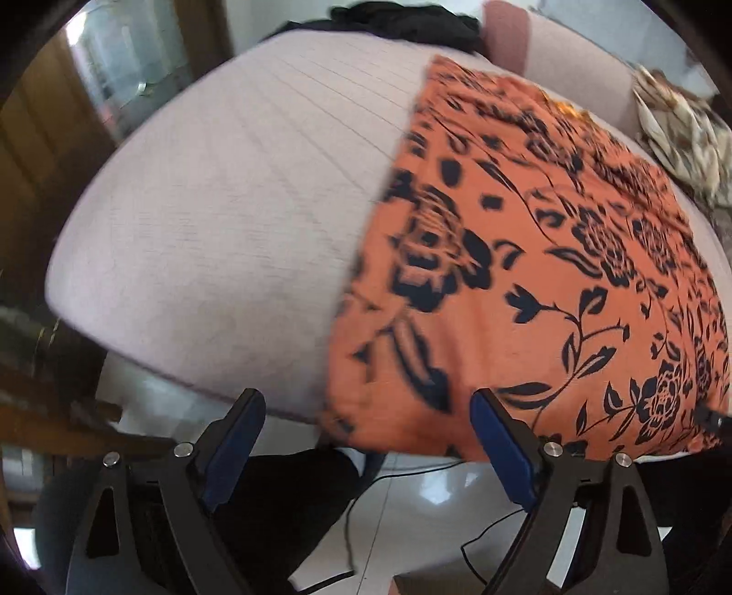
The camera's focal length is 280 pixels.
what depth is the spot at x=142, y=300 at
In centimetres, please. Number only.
13.1

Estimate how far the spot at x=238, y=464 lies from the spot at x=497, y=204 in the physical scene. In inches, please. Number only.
7.0

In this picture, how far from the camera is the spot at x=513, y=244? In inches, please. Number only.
5.3

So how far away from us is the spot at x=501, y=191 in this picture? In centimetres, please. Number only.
14.9

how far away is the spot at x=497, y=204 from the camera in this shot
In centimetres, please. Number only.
14.4

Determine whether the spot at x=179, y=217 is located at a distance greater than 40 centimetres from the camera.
No.

